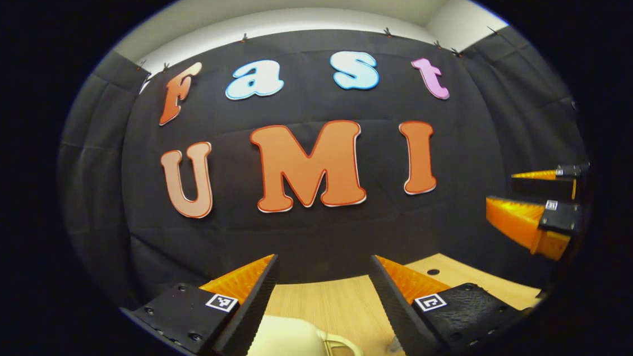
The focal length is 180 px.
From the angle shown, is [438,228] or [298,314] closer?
[298,314]

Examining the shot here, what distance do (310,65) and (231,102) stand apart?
34.9 centimetres

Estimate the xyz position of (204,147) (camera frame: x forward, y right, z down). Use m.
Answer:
(0.598, -0.442, -0.136)

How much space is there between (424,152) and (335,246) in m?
0.55

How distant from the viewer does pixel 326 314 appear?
0.46 meters

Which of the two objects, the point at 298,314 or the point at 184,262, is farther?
the point at 184,262

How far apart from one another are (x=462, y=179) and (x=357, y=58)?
759 mm

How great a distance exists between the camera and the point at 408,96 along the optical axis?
0.59 m

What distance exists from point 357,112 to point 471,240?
37.88 inches

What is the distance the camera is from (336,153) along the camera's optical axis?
601mm

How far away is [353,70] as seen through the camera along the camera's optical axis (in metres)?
0.58

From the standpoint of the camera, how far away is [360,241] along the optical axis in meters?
0.63

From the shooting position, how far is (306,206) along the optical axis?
0.61 metres

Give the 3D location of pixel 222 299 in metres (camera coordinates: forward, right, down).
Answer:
(0.065, -0.052, 0.073)

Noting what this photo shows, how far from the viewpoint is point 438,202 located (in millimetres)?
625

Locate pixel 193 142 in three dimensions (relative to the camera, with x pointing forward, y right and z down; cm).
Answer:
(60.0, -50.9, -16.8)

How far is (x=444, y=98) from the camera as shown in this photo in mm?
592

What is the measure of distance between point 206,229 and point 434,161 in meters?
0.99

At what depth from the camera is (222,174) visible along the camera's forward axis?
23.88 inches

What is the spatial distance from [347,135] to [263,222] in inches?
18.10
